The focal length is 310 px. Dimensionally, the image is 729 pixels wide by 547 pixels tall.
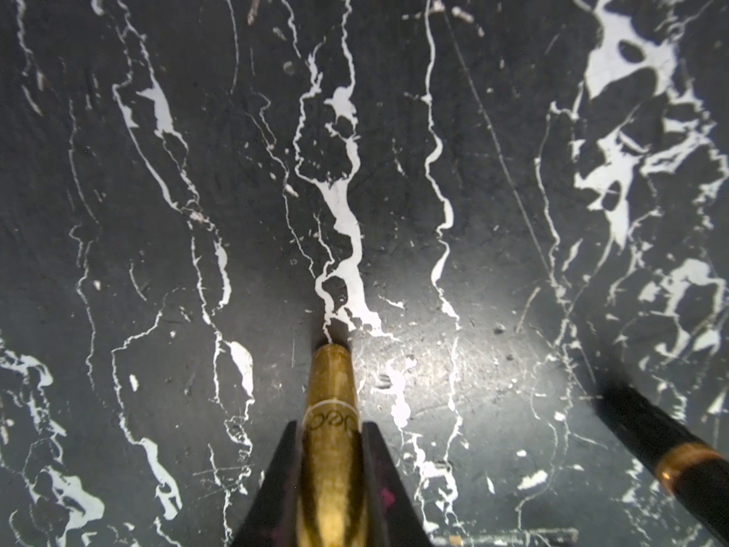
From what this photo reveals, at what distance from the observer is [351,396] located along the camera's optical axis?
10.6 cm

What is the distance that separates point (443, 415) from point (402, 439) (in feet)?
0.073

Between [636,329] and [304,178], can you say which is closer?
[304,178]

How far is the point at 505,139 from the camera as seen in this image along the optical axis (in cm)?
11.0

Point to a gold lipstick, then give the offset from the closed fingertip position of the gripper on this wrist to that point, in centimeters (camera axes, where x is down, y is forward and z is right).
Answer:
[332,393], offset (-1.1, 0.6, -0.2)

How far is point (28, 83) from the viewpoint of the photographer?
0.097 m

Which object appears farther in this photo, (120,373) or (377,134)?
(120,373)

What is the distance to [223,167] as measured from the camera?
0.109 m

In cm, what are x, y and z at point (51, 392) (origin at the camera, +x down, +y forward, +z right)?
(5.4, 13.5, -15.2)

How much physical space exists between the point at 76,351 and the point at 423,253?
0.527 ft

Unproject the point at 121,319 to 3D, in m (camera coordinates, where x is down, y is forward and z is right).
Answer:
(0.019, 0.125, -0.107)

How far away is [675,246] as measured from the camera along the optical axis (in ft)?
0.410

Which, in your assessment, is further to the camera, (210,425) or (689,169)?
(210,425)

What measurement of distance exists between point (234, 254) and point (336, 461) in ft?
0.263

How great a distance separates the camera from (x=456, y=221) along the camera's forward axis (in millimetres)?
119

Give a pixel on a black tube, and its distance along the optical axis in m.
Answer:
[685, 463], 0.116 m

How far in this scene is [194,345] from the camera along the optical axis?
13.1 centimetres

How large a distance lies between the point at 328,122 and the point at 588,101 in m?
0.087

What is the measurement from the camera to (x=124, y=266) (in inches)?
4.66
